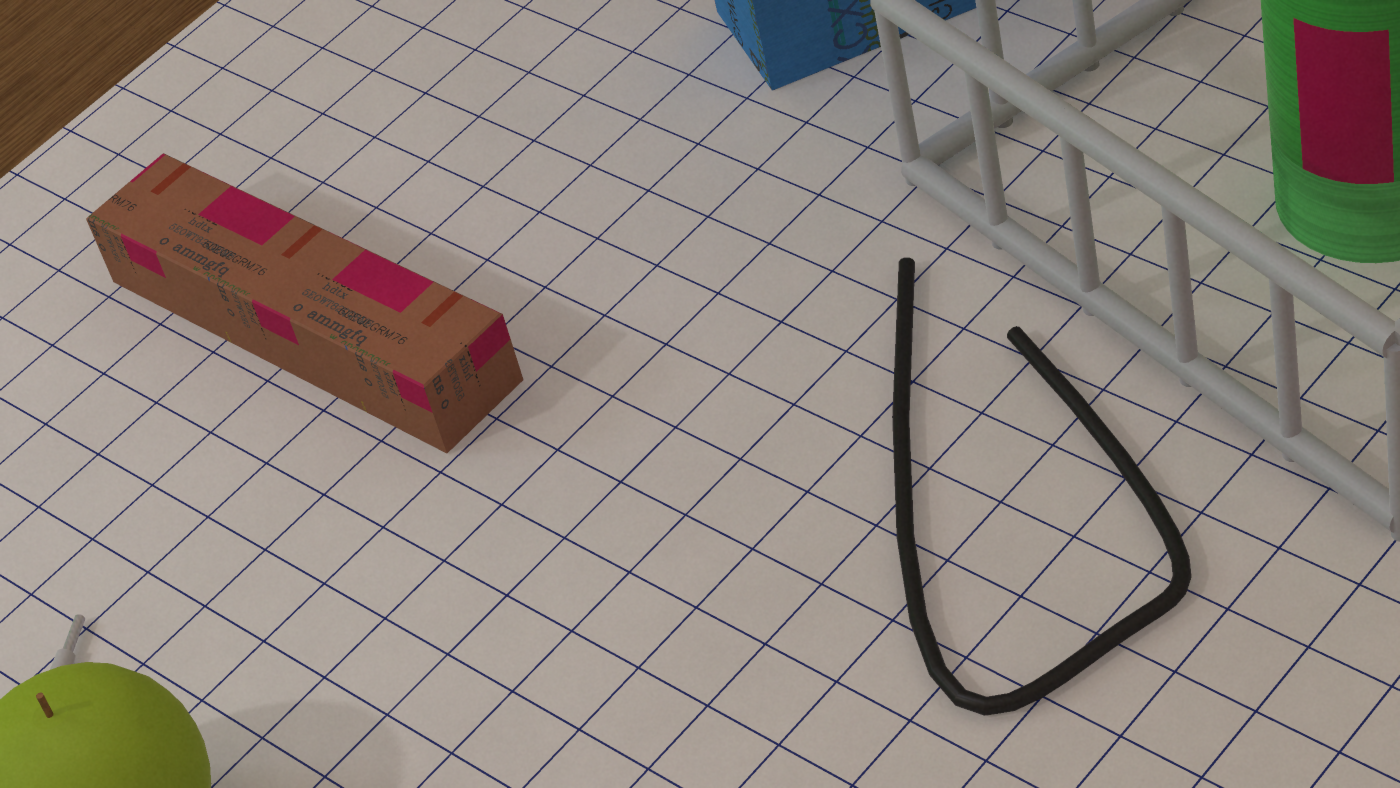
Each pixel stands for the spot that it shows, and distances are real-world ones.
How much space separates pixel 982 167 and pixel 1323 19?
5.86 inches

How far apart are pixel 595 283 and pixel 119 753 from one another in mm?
308

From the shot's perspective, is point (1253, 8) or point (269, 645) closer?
point (269, 645)

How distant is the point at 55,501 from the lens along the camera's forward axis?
1.21 metres

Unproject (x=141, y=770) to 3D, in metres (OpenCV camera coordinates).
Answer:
(-0.182, 0.122, 1.028)

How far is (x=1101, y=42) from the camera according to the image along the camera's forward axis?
127.1cm

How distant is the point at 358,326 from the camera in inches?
47.05

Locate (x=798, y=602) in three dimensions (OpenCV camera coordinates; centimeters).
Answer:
(3.5, 7.3, 110.9)

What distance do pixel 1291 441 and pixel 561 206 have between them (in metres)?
0.33

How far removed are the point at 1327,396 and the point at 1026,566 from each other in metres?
0.13

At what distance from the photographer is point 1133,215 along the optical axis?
1.22 m

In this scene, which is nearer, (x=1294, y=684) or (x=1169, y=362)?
(x=1294, y=684)

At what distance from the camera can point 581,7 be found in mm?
1367

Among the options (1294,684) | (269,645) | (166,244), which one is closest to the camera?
(1294,684)

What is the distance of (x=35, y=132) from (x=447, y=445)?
1541 millimetres

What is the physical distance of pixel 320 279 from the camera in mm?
1218

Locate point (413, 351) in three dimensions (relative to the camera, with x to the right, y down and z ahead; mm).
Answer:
(-107, -16, 1180)

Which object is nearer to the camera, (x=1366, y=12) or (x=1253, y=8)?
(x=1366, y=12)

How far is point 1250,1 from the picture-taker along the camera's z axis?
1290 millimetres

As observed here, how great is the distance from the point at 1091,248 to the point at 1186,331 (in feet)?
0.17

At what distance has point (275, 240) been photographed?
4.063 feet

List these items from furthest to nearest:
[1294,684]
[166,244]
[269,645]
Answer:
[166,244]
[269,645]
[1294,684]

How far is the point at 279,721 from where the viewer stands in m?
1.11
